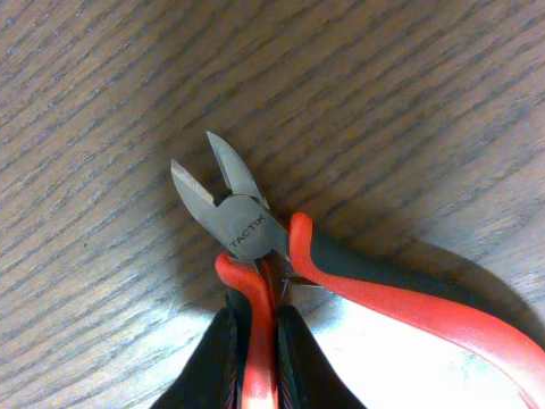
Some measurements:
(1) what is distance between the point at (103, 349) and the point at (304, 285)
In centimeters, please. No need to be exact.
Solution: Roughly 6 cm in a straight line.
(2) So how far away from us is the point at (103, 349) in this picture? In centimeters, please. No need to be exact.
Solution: Roughly 11 cm from the viewpoint.
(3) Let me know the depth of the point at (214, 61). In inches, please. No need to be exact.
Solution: The depth is 3 in.
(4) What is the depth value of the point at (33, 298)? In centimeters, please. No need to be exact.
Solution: Its depth is about 10 cm.
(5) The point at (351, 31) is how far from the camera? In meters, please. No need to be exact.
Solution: 0.08 m from the camera.
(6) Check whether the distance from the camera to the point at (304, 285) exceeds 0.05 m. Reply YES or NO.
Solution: YES
